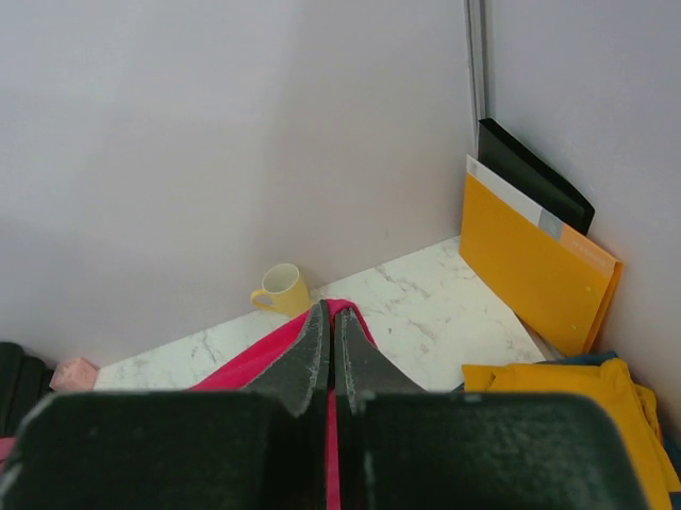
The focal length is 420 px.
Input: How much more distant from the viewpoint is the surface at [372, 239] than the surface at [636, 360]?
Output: It's 31.8 centimeters deeper.
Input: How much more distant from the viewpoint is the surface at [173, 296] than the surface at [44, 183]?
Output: It's 21.3 centimeters deeper.
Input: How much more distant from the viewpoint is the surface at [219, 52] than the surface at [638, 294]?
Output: It's 8.1 centimeters deeper.
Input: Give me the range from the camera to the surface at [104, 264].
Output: Around 77.9 centimeters.
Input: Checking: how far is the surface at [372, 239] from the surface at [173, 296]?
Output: My estimate is 43.5 centimeters.
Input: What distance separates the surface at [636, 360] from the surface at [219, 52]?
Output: They're about 72.2 centimeters apart.
